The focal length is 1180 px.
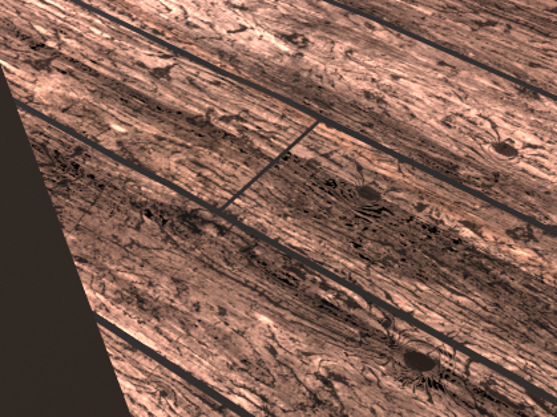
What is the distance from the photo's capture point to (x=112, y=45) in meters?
1.67

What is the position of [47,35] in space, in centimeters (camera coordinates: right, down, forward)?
(-33, -25, 169)

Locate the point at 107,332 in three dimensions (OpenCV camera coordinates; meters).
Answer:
(-0.20, 0.14, 1.35)

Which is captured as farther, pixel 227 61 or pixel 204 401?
pixel 227 61

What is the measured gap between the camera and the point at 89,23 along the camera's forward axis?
67.2 inches

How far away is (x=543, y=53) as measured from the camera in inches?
63.5

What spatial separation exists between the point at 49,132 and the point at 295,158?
33cm

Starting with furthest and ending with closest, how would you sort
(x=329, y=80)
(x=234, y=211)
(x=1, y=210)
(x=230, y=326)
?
(x=329, y=80), (x=234, y=211), (x=230, y=326), (x=1, y=210)

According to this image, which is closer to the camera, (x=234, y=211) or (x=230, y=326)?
(x=230, y=326)

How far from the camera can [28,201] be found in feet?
1.78

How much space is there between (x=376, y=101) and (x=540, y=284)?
354mm

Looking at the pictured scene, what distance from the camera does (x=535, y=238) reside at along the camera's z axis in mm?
1405

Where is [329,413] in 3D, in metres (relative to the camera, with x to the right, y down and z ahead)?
(0.05, 0.22, 1.27)

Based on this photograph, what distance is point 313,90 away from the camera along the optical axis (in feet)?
5.21

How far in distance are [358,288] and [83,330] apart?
2.47 ft

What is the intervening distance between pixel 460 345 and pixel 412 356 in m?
0.06

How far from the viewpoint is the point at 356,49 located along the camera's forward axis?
164 cm

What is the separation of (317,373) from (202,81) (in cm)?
49

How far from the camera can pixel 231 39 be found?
1668 millimetres

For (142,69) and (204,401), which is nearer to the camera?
(204,401)

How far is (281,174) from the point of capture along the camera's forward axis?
1.49 meters

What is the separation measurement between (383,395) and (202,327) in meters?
0.22

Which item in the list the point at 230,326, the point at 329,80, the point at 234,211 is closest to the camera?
the point at 230,326
